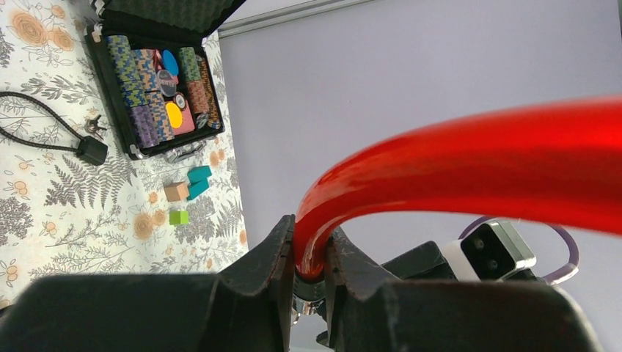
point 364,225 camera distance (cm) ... 86.5
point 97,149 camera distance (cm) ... 45.0
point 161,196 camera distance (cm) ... 59.0
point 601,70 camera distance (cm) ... 70.8
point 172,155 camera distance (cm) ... 61.7
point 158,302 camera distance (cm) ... 3.2
